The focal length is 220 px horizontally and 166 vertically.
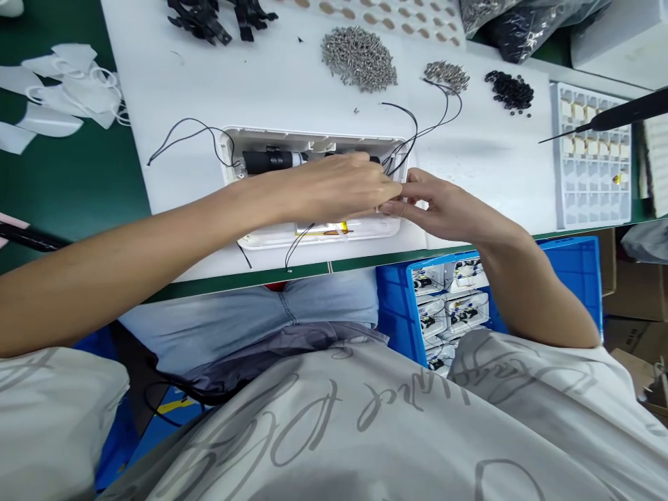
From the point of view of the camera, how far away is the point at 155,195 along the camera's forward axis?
0.189 meters

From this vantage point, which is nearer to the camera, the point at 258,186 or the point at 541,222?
the point at 258,186

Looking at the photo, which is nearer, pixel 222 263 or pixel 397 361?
pixel 222 263

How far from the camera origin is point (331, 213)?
0.183 metres

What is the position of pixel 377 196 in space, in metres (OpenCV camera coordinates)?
(0.035, -0.059, 0.178)

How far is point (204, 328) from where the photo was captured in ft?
1.215

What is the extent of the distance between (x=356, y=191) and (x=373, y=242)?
0.114 metres

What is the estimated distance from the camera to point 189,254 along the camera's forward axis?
15.3 cm

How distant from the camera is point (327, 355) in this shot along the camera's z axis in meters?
0.296

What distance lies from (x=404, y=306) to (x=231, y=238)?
19.68 inches

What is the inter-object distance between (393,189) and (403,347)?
0.599m

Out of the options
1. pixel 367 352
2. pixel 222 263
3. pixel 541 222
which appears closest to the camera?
pixel 222 263

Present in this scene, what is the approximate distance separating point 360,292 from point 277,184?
0.413m

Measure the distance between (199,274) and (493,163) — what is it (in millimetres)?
462

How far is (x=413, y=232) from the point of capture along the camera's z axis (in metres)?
0.295

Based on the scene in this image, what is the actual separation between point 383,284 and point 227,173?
54.4cm

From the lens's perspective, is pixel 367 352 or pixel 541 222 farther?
pixel 541 222

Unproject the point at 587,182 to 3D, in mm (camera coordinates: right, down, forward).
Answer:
(538, -194, 481)

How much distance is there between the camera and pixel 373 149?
243 mm

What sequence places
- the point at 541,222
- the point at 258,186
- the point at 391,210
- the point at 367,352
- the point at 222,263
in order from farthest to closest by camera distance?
the point at 541,222 > the point at 367,352 > the point at 391,210 > the point at 222,263 > the point at 258,186

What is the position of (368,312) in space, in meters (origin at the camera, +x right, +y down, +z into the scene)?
(0.079, 0.188, 0.504)

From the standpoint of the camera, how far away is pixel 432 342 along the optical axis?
28.01 inches

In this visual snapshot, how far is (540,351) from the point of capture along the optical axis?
252mm
